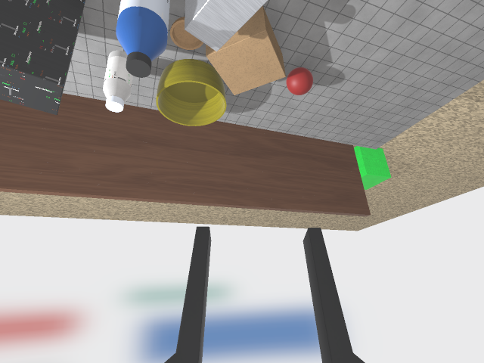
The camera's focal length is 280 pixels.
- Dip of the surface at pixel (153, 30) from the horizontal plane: 61 degrees
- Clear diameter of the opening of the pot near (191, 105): 0.140m
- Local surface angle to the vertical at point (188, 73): 3 degrees
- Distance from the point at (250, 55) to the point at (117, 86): 0.245m
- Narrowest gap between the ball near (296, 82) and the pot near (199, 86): 0.133m
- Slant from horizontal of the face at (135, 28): 61 degrees
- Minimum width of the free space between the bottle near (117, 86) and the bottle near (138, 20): 0.120m
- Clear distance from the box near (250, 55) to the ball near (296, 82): 0.036m
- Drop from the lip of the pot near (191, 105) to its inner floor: 0.061m
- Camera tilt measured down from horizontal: 24 degrees
